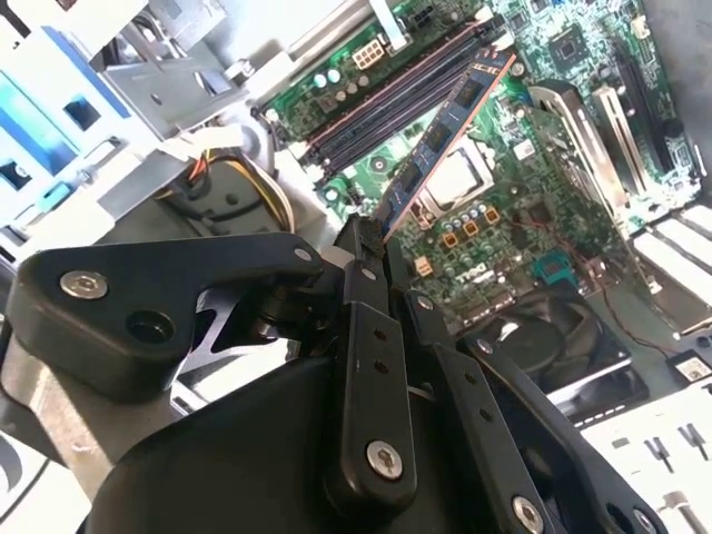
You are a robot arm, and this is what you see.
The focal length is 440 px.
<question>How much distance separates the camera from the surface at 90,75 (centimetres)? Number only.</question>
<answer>16.5</answer>
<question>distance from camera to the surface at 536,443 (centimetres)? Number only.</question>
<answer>9.2</answer>
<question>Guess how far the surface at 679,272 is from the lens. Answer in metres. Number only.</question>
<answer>0.303</answer>
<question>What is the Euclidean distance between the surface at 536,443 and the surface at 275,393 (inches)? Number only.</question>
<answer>2.2</answer>
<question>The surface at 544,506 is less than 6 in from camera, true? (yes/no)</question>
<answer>Yes</answer>
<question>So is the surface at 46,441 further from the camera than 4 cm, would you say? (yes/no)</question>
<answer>Yes</answer>
